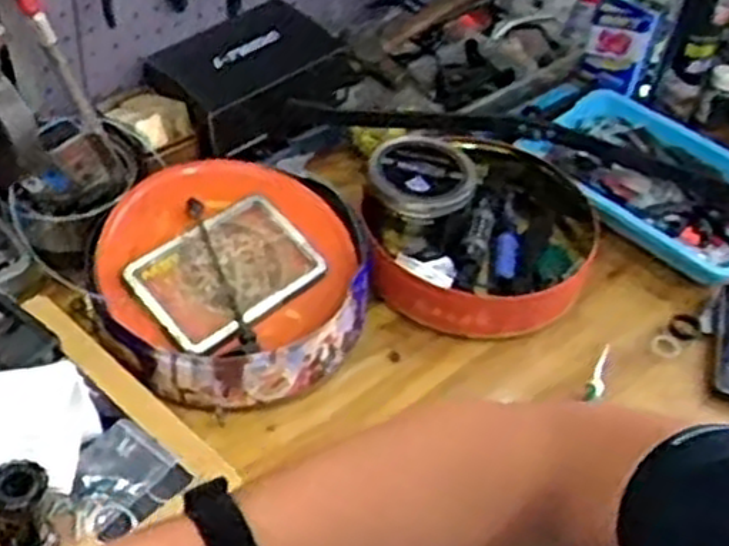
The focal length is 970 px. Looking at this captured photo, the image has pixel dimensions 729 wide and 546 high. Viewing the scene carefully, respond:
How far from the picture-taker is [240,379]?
96.6 cm

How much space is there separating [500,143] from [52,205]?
584 mm

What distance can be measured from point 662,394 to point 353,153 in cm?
52.4

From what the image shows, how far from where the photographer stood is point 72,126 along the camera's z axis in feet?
3.407

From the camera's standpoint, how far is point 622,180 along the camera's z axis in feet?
4.340

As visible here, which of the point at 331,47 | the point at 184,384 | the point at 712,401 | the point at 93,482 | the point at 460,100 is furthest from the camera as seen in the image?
the point at 460,100

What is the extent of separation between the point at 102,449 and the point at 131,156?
0.389 meters

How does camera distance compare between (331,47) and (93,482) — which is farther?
(331,47)

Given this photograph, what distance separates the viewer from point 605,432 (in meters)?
0.462

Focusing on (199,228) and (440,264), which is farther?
(440,264)

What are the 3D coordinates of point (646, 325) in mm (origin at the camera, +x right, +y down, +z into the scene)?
(335, 63, 1161)

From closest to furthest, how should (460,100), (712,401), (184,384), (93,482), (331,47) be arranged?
(93,482)
(184,384)
(712,401)
(331,47)
(460,100)

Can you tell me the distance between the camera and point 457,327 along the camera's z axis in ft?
3.580

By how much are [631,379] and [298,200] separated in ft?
1.392

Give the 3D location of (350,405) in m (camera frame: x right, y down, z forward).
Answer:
(-0.016, 0.143, 1.041)

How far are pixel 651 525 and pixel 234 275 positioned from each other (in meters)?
0.669

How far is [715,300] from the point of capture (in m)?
1.202

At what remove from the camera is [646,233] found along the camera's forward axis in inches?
50.17

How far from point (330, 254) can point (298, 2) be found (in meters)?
0.387

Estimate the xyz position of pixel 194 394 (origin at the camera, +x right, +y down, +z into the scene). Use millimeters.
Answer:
(-172, 123, 970)

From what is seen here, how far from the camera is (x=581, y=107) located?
4.728 ft

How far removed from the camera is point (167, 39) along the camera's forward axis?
1.166m

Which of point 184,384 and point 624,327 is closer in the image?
point 184,384
